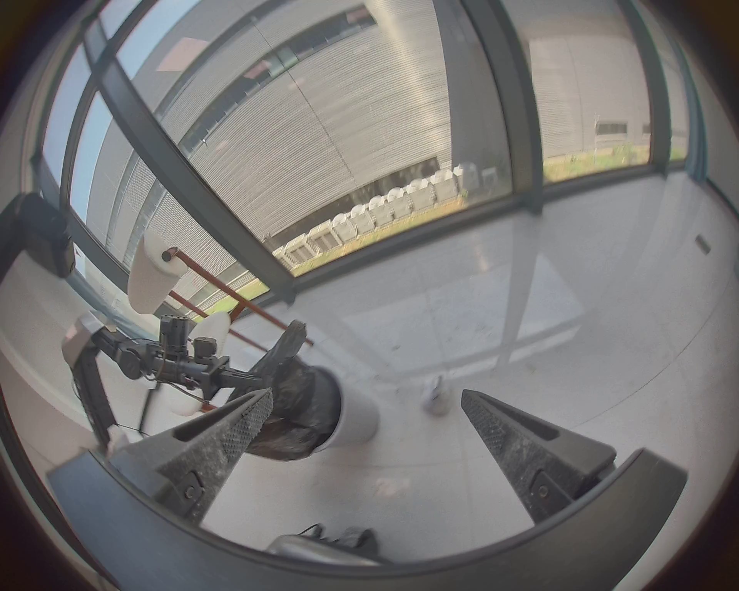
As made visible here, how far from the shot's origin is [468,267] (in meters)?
0.785

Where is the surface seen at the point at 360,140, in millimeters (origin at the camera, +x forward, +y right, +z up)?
(708, -37, 665)

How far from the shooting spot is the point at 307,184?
84.4 centimetres

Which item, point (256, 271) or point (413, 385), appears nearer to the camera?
point (413, 385)

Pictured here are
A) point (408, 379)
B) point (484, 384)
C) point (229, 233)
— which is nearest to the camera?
point (484, 384)

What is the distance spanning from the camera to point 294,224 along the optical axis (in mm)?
994

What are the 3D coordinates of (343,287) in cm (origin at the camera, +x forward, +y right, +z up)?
(108.0, -13.8, 5.2)

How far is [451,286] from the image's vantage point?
77.1cm

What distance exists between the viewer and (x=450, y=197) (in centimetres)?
89.7

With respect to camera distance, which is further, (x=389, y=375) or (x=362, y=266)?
(x=362, y=266)

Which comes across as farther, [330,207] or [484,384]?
[330,207]

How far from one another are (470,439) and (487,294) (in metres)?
0.490

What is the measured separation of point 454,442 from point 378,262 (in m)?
0.881

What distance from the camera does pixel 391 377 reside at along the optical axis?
66.0 centimetres

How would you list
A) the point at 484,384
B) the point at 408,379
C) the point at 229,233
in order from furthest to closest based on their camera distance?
the point at 229,233, the point at 408,379, the point at 484,384

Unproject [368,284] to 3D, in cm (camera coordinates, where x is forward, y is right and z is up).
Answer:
(100.1, 0.1, 6.8)

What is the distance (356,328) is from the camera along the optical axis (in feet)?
2.838

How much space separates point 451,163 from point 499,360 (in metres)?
0.848

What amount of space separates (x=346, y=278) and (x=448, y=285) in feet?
1.857

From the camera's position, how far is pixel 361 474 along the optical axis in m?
0.491

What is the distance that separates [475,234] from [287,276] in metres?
1.115

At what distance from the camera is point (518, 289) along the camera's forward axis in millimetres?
619

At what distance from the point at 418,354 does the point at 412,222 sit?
68.0 cm
